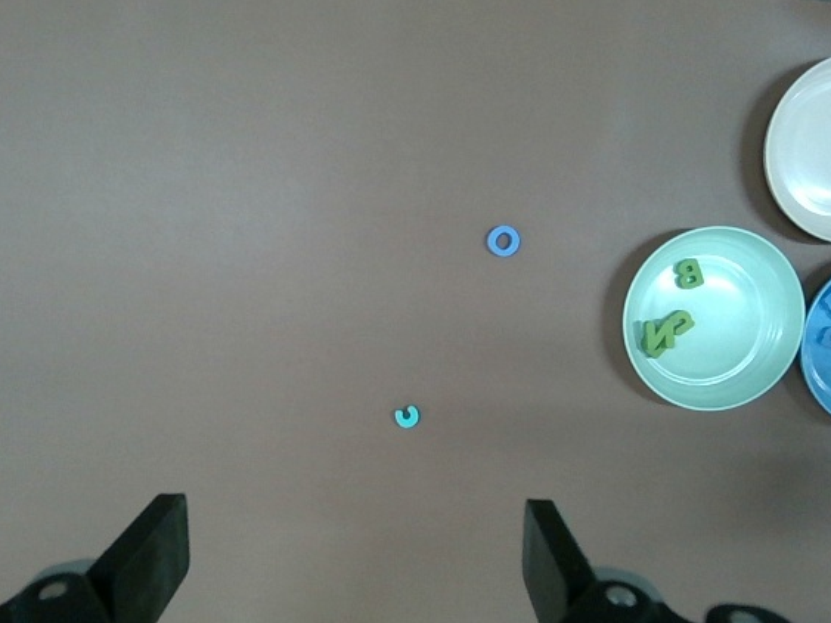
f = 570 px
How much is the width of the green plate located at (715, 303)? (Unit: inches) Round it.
8 in
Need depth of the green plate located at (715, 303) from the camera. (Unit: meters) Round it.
0.63 m
